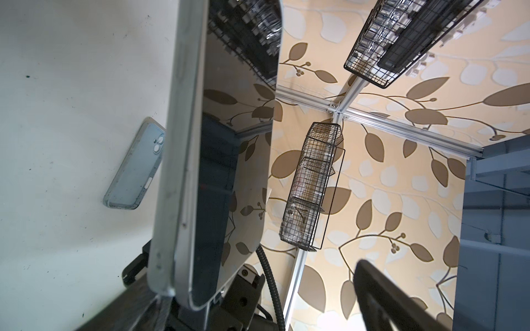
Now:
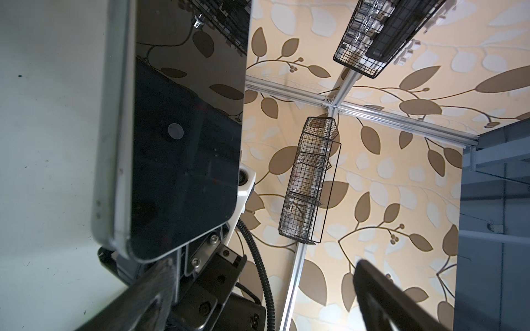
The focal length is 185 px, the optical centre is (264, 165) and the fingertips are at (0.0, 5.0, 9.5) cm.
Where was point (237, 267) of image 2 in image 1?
[256, 287]
